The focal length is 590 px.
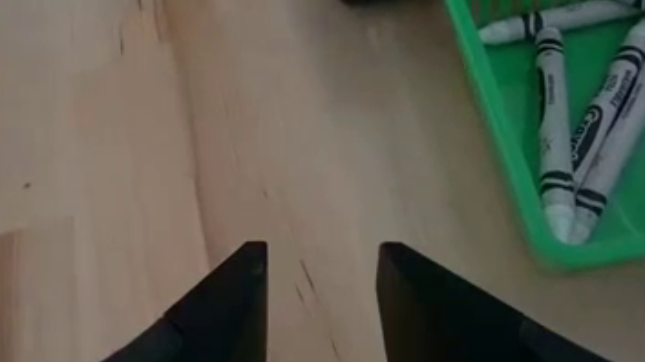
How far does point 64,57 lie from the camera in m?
0.243

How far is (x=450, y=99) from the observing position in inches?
8.37

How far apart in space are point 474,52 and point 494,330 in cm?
9.5

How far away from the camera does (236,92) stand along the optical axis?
225mm

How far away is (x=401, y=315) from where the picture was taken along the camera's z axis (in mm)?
94

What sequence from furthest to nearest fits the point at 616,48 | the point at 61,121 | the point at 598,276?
the point at 61,121 → the point at 616,48 → the point at 598,276

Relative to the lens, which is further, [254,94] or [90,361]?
[254,94]

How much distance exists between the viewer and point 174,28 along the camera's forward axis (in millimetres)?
242

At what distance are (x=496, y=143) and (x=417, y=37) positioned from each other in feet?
0.305

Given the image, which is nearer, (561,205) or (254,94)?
(561,205)

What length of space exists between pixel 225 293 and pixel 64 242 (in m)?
0.149

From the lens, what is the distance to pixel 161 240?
0.665 feet

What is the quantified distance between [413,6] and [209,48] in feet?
0.270

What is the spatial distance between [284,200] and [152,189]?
4.9cm

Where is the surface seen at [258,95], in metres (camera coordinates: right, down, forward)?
(-0.025, -0.032, 0.223)

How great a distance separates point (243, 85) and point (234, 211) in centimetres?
5.2

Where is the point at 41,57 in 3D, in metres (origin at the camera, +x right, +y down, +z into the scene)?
(-0.122, -0.053, 0.245)

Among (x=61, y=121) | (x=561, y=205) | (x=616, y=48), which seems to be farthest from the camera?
(x=61, y=121)

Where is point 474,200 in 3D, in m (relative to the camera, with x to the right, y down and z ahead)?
(0.048, 0.006, 0.196)

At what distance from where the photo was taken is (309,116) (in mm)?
217

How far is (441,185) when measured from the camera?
199 mm

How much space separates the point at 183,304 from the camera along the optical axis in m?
0.077

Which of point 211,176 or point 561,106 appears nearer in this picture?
point 561,106
